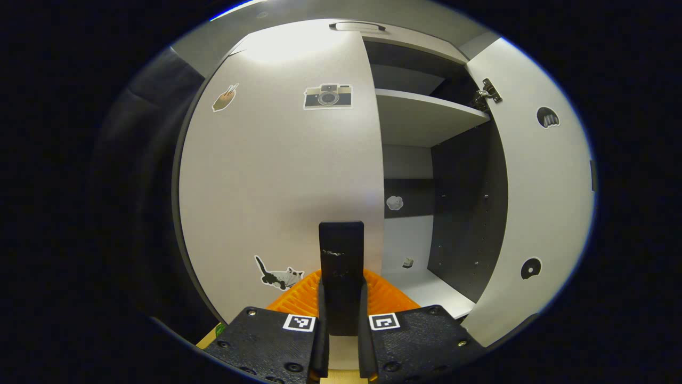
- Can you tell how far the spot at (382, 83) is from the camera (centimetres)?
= 33
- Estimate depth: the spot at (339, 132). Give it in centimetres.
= 15
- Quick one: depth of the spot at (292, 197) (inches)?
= 6
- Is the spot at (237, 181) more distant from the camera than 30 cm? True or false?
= False
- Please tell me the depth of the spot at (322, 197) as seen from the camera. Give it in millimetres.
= 146
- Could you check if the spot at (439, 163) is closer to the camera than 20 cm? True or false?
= False
